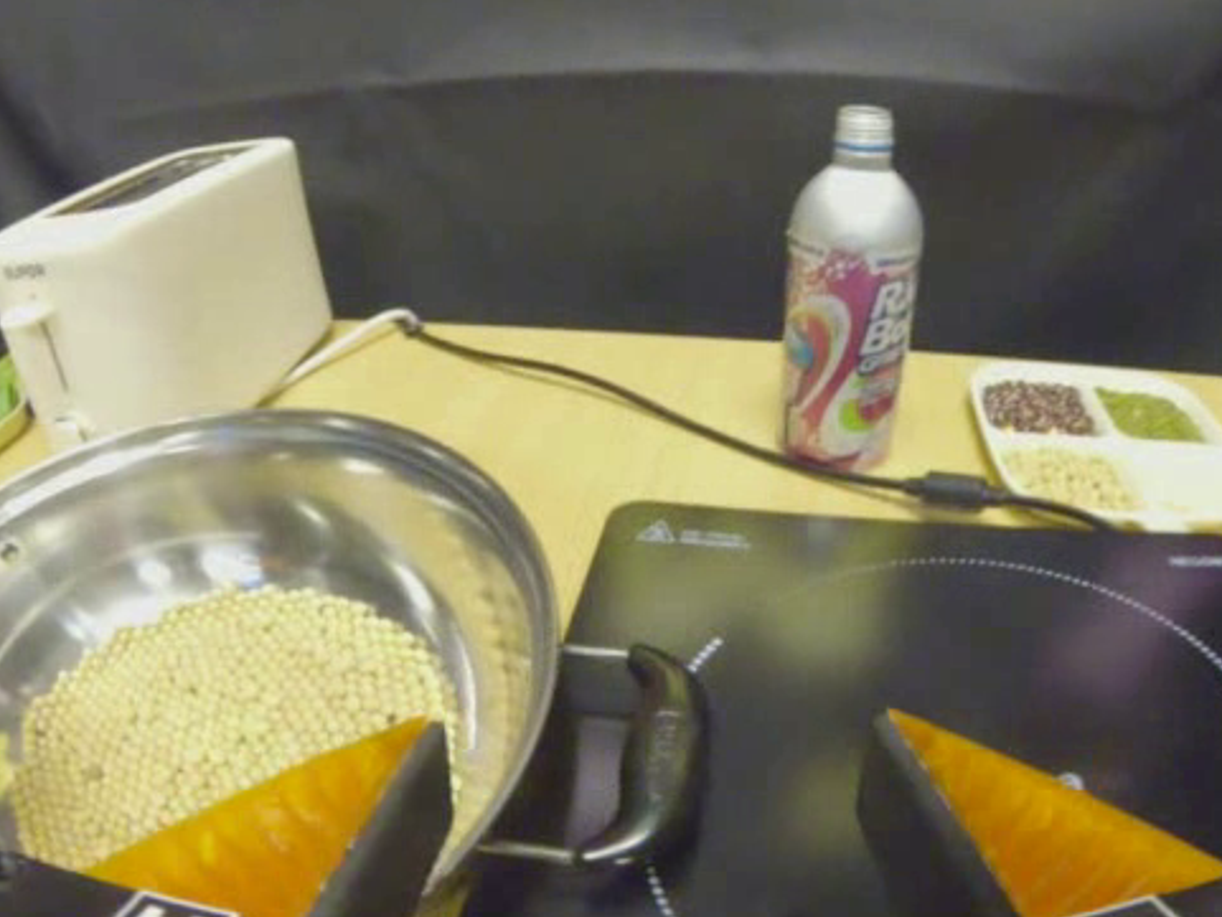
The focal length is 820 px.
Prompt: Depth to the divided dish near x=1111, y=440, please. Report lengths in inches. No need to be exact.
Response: About 16 inches

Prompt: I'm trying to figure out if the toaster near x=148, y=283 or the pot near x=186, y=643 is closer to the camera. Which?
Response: The pot

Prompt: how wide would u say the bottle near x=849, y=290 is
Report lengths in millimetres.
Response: About 64 millimetres

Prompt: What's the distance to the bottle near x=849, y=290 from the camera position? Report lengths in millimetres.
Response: About 368 millimetres

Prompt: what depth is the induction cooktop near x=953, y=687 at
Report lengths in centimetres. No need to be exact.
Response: About 24 centimetres

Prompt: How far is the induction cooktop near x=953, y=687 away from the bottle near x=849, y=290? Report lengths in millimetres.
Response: About 212 millimetres

